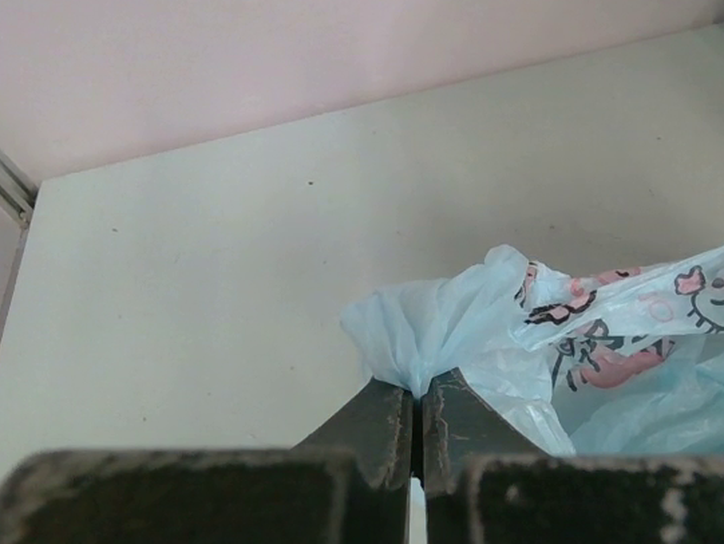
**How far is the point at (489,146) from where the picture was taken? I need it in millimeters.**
602 mm

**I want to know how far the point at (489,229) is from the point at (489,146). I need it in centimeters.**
11.6 cm

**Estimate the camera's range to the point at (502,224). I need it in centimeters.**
53.5 cm

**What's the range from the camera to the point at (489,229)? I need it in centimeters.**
53.4 cm

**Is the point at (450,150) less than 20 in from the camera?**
no

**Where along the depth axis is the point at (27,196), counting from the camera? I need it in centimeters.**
71.3 cm

